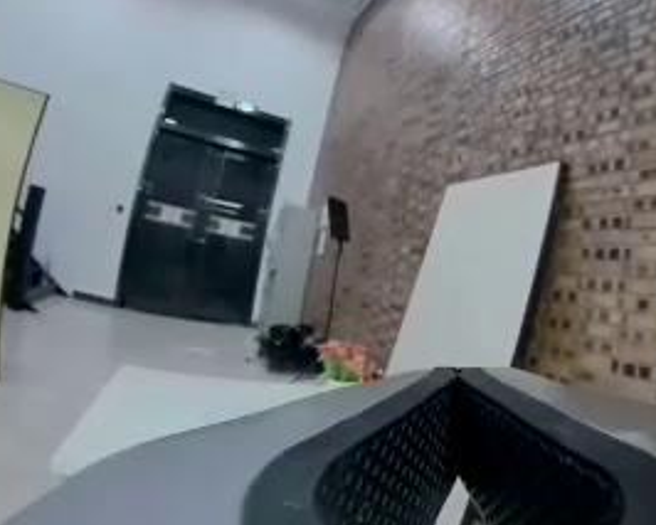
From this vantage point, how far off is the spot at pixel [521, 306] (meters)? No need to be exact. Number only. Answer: 1.3
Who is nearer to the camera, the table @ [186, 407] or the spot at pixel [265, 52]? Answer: table @ [186, 407]
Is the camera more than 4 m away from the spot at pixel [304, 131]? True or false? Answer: true
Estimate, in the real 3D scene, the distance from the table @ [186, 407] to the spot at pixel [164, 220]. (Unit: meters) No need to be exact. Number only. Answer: 5.1
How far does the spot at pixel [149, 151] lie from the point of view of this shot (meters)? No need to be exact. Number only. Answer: 5.3
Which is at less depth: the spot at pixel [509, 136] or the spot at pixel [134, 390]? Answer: spot at pixel [134, 390]
